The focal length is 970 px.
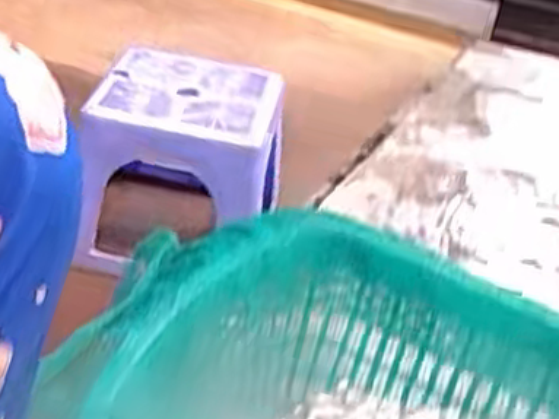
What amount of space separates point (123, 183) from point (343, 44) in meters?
0.778

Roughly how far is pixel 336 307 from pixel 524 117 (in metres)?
0.798

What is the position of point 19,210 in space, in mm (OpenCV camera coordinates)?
(-84, 1, 308)

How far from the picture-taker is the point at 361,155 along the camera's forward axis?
1283mm

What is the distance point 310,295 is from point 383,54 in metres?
1.225

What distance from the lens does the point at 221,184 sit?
3.570ft

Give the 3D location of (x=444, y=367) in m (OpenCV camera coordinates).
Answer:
(0.124, 0.120, 0.774)

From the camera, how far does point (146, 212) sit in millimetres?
1319

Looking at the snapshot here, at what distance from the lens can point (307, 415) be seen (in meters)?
0.750

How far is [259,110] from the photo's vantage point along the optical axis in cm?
115.5

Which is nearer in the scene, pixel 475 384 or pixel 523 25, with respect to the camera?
pixel 475 384

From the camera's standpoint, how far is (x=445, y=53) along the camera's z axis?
195.3 centimetres

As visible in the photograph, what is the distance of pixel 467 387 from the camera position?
30.35 inches

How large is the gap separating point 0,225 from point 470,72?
136.8 centimetres

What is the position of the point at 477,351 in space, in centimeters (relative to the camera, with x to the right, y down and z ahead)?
(14.8, 10.6, 76.5)

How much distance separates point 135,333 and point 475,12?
1.617m

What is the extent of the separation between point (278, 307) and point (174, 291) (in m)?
0.117

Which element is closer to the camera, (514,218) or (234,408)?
(234,408)

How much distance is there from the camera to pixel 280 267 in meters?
0.760

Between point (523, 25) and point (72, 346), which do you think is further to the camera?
point (523, 25)

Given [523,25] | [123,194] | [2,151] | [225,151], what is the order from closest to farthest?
[2,151] → [225,151] → [123,194] → [523,25]

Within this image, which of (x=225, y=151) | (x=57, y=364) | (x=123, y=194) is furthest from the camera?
(x=123, y=194)

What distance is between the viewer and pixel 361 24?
202.4 cm
